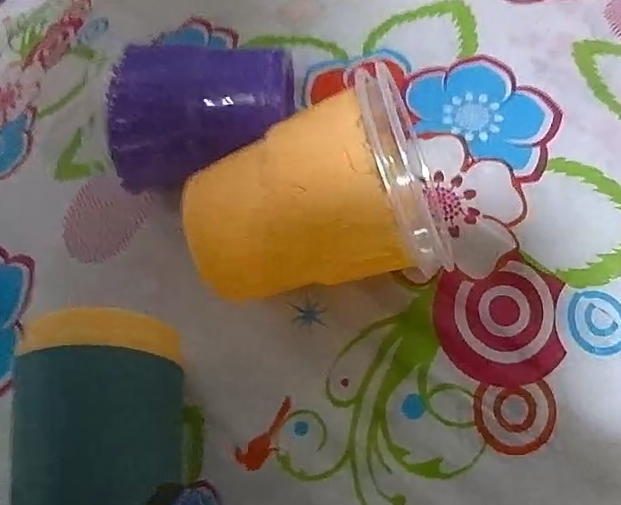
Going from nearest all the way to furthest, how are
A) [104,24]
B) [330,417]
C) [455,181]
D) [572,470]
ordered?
[572,470]
[330,417]
[455,181]
[104,24]

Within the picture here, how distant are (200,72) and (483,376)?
0.162 m

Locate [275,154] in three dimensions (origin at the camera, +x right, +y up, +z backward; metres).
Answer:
(-0.012, 0.032, -0.180)

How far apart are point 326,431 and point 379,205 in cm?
8.5

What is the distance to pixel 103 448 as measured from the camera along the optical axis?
16.1 centimetres

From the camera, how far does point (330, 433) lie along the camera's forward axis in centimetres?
19.5

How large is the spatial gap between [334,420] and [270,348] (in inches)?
1.53

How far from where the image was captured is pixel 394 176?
16.3cm

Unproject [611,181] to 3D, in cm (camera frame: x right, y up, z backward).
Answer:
(12.7, 3.4, -21.5)

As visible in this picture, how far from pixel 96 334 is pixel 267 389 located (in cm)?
6.9

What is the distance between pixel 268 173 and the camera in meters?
0.179

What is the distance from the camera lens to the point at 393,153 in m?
0.163

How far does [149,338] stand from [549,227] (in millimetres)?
158

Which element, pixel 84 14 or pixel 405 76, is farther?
pixel 84 14

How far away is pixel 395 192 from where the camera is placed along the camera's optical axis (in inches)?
6.44

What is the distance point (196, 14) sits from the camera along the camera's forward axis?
1.107ft

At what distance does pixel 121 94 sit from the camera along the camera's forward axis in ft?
0.692

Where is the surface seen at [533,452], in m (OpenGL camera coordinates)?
(0.076, -0.069, -0.173)

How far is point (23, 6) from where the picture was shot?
43.0 cm

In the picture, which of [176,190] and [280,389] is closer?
[280,389]

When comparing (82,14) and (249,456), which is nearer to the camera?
(249,456)

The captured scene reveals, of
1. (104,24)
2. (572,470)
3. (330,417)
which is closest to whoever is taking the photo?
(572,470)

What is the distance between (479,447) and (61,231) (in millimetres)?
229
